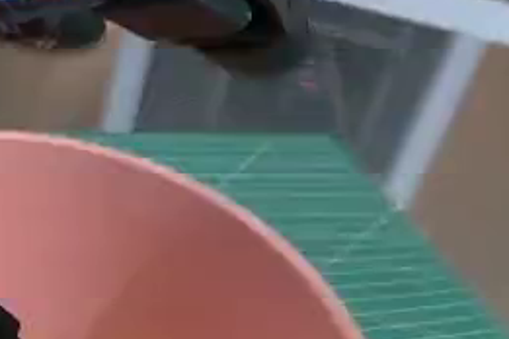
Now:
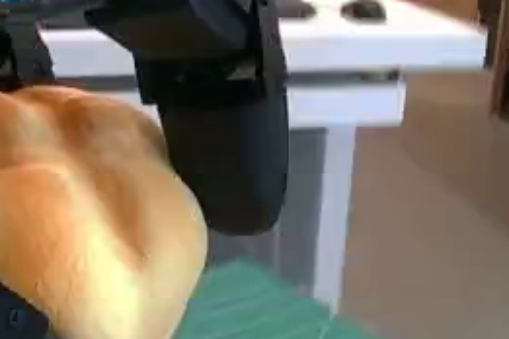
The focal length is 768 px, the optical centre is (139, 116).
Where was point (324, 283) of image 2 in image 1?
[401, 181]
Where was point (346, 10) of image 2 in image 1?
out of view
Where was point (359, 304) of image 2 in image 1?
[429, 212]
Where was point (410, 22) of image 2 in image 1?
out of view
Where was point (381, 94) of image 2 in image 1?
out of view
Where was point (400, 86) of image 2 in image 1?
out of view
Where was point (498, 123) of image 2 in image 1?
out of view
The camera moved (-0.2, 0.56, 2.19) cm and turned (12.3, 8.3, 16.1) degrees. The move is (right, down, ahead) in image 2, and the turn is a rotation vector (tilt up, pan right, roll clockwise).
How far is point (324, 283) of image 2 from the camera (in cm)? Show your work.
Match in image 1: (401, 181)
Lens distortion: small
Without the rotation = (401, 181) rotated by (-12.3, -8.3, -16.1) degrees = (320, 284)
Shift in x = 320 − 324 = -4 px, too small to triangulate
Depth by eye ≈ 141.7 cm
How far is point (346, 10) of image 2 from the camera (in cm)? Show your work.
Match in image 1: out of view, so can't triangulate
Depth by eye ≈ 115.2 cm
